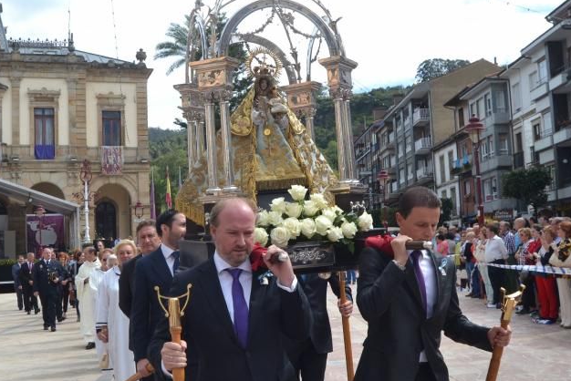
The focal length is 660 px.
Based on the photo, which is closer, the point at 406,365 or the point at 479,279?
the point at 406,365

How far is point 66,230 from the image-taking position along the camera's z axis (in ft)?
114

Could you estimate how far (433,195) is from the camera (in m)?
3.51

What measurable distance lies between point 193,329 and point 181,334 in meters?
0.17

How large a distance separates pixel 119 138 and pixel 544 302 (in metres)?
32.8

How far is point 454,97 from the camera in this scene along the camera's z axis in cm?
5126

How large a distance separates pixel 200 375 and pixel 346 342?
7.40 ft

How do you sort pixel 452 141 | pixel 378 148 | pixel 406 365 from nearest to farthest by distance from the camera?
pixel 406 365
pixel 452 141
pixel 378 148

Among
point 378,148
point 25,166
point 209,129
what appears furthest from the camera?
point 378,148

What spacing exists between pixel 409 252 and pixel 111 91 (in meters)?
40.3

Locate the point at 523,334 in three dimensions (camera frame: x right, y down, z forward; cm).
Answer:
(405, 247, 1146)

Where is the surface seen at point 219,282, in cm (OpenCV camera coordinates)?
(-32, 45, 323)

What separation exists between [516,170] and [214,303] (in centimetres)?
3810

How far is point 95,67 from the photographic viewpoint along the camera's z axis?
135 feet

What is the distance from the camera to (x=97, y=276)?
10.9 m

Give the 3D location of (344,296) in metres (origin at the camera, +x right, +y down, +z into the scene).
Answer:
(0.47, 0.85, 5.29)

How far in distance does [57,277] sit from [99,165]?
25.1 metres

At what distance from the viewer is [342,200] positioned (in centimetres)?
728

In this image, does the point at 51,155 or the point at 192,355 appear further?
the point at 51,155

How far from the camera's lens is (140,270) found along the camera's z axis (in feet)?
16.7

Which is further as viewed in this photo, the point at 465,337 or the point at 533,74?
the point at 533,74

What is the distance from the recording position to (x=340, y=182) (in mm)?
7397

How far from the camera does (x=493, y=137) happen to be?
45.3 m
